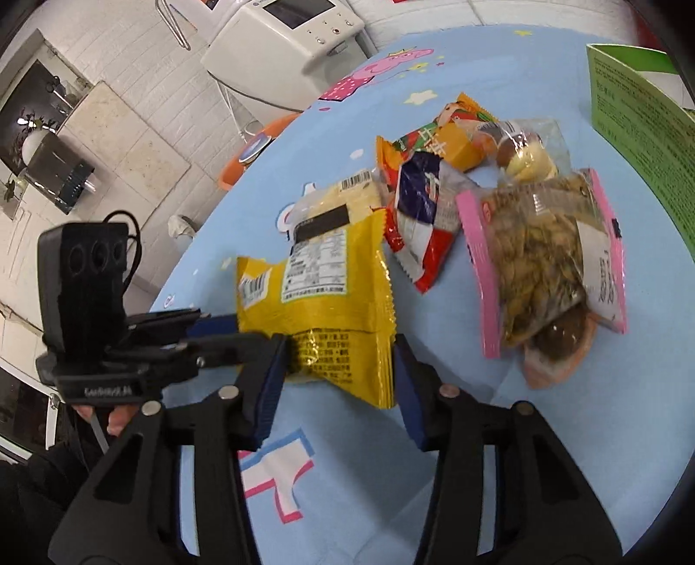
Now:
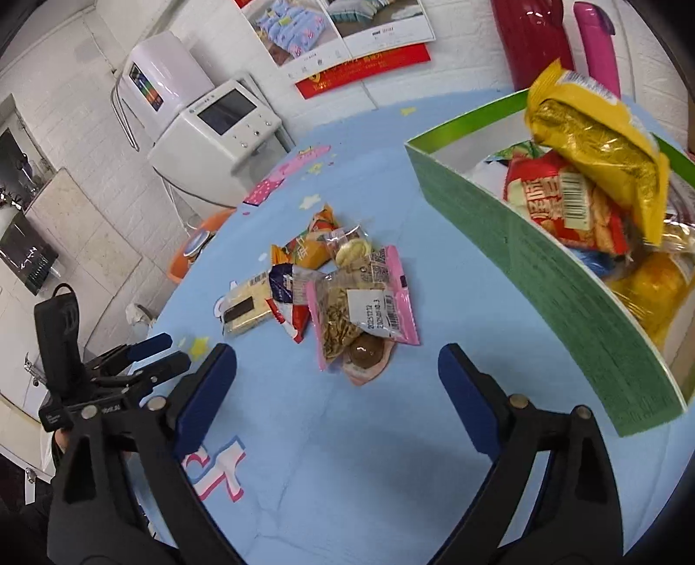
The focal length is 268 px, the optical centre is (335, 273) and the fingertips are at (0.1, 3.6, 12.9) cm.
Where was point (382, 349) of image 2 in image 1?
[581, 334]
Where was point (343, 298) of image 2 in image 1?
[565, 235]
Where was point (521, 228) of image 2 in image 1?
out of view
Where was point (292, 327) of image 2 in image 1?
[418, 263]
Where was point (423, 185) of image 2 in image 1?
[600, 106]
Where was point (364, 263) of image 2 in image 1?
[580, 181]
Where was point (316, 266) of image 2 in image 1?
[462, 171]
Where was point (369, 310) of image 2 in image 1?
[603, 268]
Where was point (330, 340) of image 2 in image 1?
[531, 308]
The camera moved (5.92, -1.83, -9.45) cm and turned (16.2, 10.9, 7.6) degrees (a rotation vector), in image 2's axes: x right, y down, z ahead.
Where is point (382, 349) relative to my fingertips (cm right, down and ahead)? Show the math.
Same point in image 1: (581, 334)
Lens distortion: too large to triangulate
Depth by eye ≈ 17.8 cm
Right of the camera ≈ 3.2 cm
Down from the camera ≈ 5.3 cm
Offset = (right, down, depth) − fingertips = (3.2, 5.3, 17.8) − (0.1, 3.6, 12.9) = (3.1, 1.7, 4.9) cm
If I closed now, would that point be between the fingertips? no
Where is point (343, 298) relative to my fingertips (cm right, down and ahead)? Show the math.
Same point in image 1: (565, 235)
Lens distortion: too large to triangulate
Depth by eye ≈ 17.0 cm
Right of the camera = (x − centre x) × depth / focal length = (343 − 335) × 17.0 / 268 = 0.5 cm
Down from the camera = (y − centre y) × depth / focal length = (298 − 273) × 17.0 / 268 = 1.6 cm
Offset = (right, down, depth) − fingertips = (0.5, 1.6, 17.0) − (0.1, 3.6, 12.9) = (0.4, -2.0, 4.1) cm
If I closed now, would that point be between the fingertips? no
